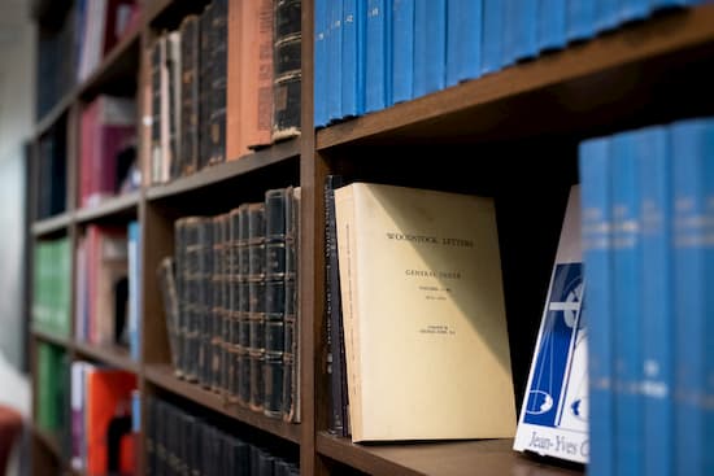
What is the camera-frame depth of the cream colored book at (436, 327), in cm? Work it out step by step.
Opposite edges: (416, 189), (434, 440)
Physical span parallel to the image plane ≈ 30.0 cm
Span in the image = √((434 - 416)² + (440 - 189)²) = 252 px
Focal length ≈ 770 px
Depth = focal length · physical span / span in the image = 770 · 30.0 / 252 = 91.7 cm
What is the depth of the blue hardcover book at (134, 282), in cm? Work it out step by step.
Opposite edges: (134, 221), (134, 359)
Physical span parallel to the image plane ≈ 31.5 cm
Span in the image = 359 - 221 = 138 px
Depth = focal length · physical span / span in the image = 770 · 31.5 / 138 = 175.8 cm
